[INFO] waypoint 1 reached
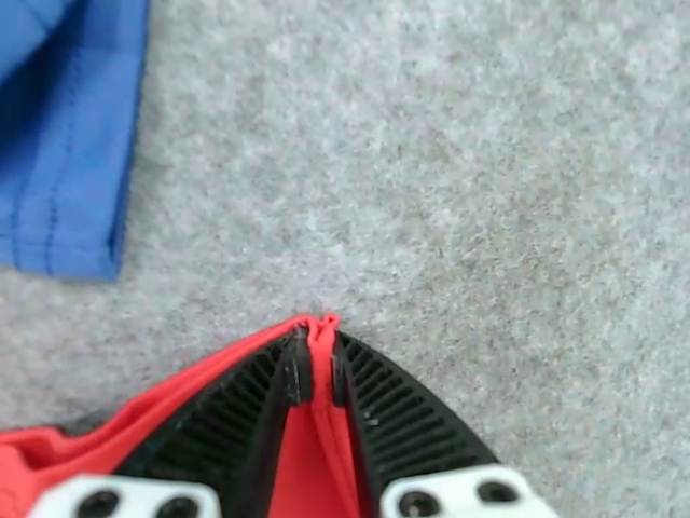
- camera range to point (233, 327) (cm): 12
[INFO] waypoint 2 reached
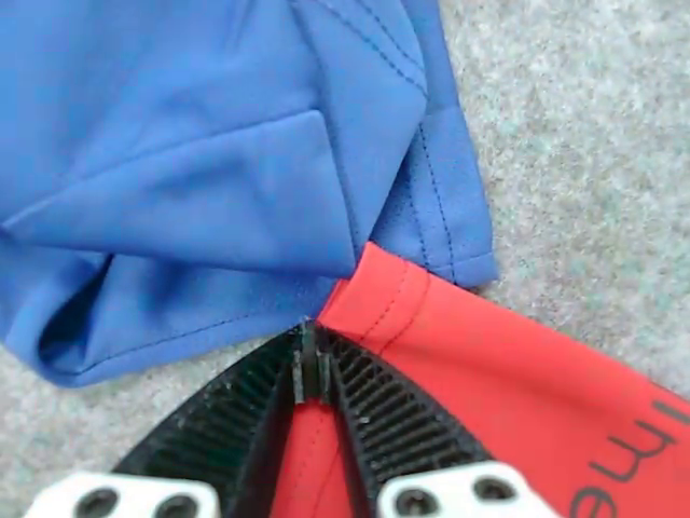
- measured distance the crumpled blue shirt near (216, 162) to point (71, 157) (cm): 3
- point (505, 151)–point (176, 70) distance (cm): 9
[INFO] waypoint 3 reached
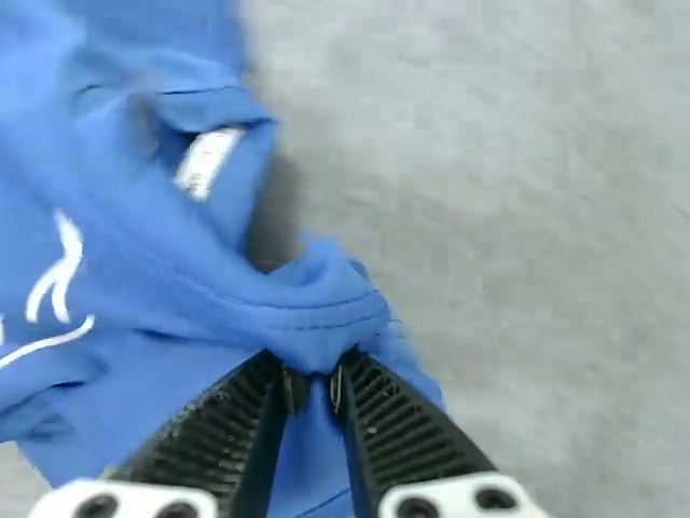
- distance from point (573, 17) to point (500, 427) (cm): 17
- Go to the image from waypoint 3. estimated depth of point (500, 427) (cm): 20
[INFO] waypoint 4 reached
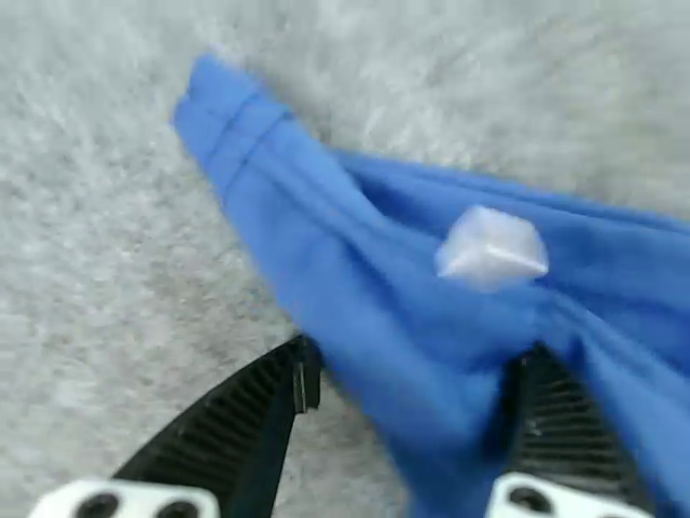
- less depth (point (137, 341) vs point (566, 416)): point (566, 416)
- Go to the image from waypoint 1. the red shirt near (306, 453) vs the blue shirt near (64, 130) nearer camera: blue shirt
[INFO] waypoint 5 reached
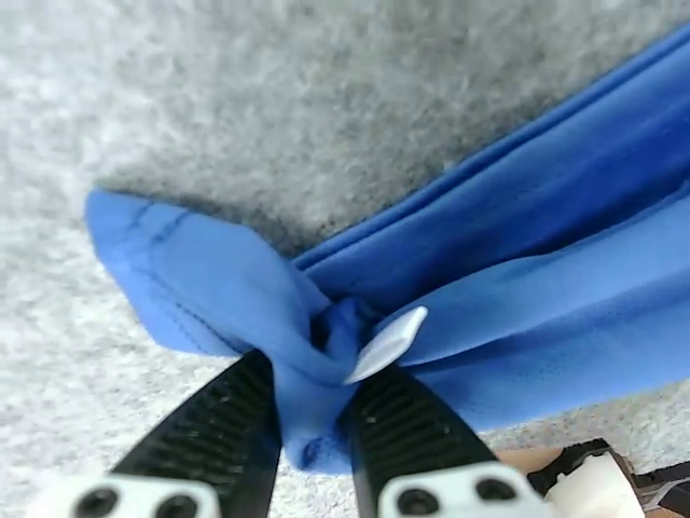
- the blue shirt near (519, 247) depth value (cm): 10
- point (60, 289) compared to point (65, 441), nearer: point (60, 289)
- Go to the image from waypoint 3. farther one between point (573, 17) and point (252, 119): point (573, 17)
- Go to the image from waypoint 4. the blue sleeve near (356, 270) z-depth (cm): 10
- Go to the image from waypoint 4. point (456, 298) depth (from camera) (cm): 11
